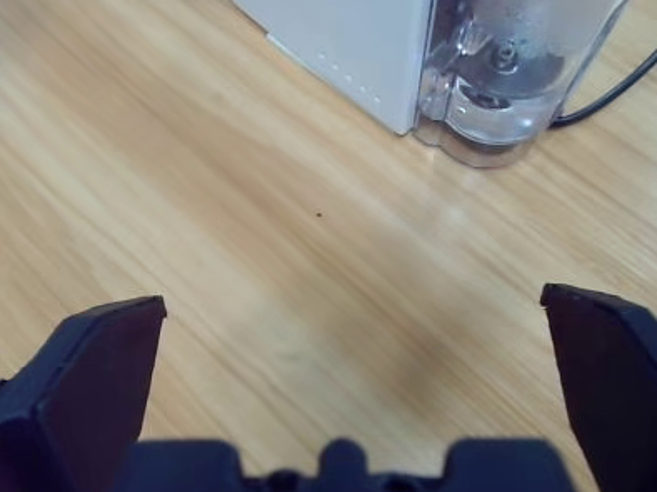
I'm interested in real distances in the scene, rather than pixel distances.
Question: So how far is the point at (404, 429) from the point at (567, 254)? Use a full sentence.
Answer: Measured point to point, the point at (404, 429) and the point at (567, 254) are 5.6 inches apart.

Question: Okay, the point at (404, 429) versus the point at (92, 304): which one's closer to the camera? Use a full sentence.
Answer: Between the point at (404, 429) and the point at (92, 304), the one closer to the camera is the point at (404, 429).

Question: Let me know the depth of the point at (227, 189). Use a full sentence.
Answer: The z-distance from the camera to the point at (227, 189) is 12.8 inches.

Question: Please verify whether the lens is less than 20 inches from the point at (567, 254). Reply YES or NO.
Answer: YES

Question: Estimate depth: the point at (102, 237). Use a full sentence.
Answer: From the lens, the point at (102, 237) is about 12.5 inches away.

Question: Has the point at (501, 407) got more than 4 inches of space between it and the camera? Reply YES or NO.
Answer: YES

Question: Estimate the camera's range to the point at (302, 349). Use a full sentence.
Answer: The picture puts the point at (302, 349) at a depth of 11.0 inches.

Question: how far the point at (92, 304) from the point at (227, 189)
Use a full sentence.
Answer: The distance from the point at (92, 304) to the point at (227, 189) is 4.3 inches.

